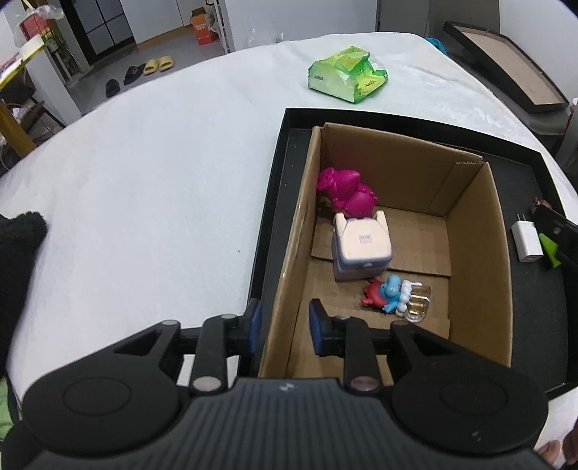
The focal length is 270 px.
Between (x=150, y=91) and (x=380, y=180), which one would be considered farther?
(x=150, y=91)

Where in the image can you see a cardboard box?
(477,253)

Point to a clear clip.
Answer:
[419,304]

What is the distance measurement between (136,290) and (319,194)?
218 mm

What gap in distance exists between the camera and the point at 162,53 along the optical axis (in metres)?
1.590

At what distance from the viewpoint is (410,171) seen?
0.212 metres

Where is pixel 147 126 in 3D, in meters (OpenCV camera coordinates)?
(-0.244, -0.202, 0.398)

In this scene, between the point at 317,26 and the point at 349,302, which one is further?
the point at 317,26

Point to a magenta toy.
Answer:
[347,192]

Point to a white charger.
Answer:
(526, 242)

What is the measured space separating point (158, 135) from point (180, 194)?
0.509 feet

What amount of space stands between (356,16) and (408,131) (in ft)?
4.945

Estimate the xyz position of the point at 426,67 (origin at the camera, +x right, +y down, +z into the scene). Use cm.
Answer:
(30.4, -37.1, 42.7)

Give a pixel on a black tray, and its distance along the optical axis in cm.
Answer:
(275, 217), 27.6 cm

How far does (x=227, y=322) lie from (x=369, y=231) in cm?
13.9

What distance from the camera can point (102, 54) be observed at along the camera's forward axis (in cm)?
191.1

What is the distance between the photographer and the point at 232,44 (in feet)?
3.922

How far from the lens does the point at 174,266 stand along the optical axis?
0.268m

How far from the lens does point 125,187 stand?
336 mm

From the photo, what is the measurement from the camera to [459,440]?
0.112 ft

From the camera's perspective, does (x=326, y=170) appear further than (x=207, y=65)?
No

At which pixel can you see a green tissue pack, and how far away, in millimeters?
(347, 74), 343 millimeters

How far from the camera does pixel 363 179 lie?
0.235m
